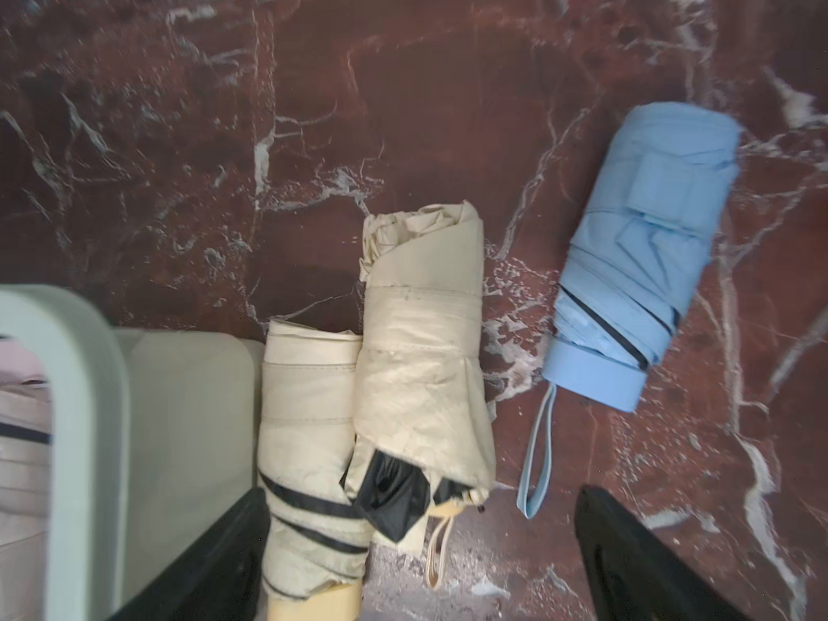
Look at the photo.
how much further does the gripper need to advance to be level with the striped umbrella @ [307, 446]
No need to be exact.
About 0.08 m along the axis.
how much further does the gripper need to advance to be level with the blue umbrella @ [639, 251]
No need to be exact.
About 0.12 m along the axis.
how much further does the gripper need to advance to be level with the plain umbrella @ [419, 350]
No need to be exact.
About 0.08 m along the axis.
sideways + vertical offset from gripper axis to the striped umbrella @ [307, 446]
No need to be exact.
Go 0.06 m to the left and 0.06 m down.
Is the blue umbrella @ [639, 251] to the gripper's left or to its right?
That's right.
